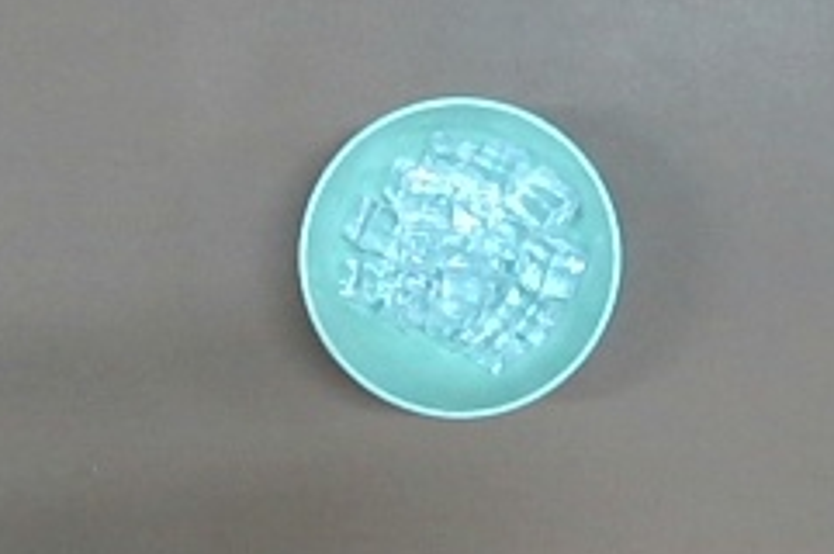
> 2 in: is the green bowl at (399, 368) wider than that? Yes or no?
yes
